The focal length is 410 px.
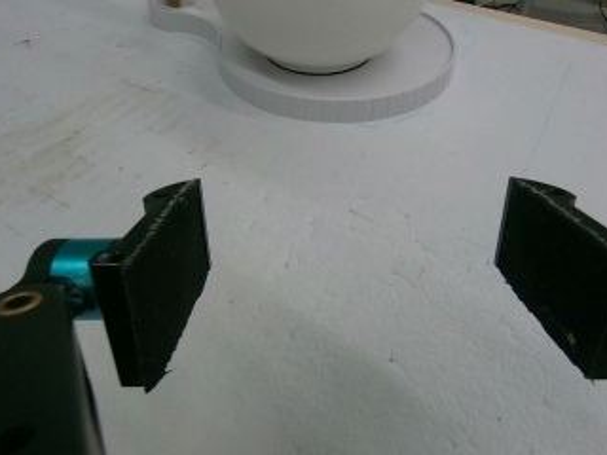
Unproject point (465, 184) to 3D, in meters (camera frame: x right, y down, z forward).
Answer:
(0.084, -0.022, 0.209)

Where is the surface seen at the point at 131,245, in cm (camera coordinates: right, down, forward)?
(-3.2, 0.3, 7.8)

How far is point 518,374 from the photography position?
0.14 meters

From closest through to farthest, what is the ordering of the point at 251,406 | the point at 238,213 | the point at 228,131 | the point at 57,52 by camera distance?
the point at 251,406 → the point at 238,213 → the point at 228,131 → the point at 57,52

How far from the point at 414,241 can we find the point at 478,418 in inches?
3.03

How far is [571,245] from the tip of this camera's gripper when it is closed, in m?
0.05

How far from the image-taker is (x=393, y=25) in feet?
0.73

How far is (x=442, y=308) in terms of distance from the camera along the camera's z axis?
16.1cm

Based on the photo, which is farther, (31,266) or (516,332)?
(516,332)

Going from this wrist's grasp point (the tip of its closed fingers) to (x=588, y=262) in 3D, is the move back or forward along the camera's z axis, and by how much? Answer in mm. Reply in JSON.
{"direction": "back", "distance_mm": 35}

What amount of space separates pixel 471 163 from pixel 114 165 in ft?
0.63

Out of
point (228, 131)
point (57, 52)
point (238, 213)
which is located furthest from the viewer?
point (57, 52)

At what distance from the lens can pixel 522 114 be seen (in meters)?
0.25

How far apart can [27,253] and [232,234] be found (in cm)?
8.9

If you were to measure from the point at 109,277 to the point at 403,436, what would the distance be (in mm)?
104

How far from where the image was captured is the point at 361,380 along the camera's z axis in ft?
0.46

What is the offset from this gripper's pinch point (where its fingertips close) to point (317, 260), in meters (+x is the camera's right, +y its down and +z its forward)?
(-0.007, 0.008, 0.065)

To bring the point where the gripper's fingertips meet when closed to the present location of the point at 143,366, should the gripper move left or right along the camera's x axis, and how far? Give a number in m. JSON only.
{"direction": "left", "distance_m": 0.043}

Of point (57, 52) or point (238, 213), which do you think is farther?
point (57, 52)

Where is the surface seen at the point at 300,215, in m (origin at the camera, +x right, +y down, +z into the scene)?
(-0.001, -0.006, 0.196)

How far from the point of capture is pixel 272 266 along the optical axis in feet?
0.57

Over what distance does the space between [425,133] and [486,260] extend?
94mm

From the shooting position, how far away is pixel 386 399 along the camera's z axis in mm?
136

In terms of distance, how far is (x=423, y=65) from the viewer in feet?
0.87

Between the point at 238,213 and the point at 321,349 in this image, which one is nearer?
the point at 321,349

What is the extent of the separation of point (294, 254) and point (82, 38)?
279 millimetres

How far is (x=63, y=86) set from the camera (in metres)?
0.28
